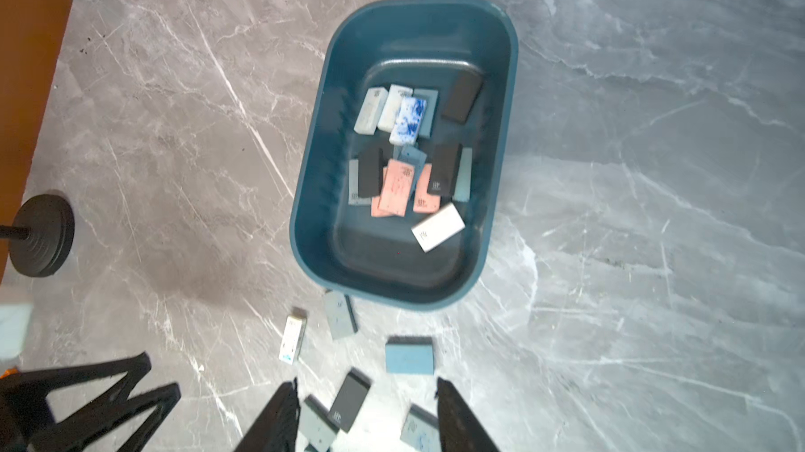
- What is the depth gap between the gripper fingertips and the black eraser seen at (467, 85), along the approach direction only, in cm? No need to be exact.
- approx. 26 cm
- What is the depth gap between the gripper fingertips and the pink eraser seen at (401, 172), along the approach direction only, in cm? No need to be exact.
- approx. 20 cm
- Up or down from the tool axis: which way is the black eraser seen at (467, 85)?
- up
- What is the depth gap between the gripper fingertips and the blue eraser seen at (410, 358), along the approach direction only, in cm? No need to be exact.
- approx. 14 cm
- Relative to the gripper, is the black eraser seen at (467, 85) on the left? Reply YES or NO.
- NO
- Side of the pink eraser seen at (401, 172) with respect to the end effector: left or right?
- right
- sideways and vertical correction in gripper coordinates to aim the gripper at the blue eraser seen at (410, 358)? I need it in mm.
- right: 39 mm, down: 138 mm
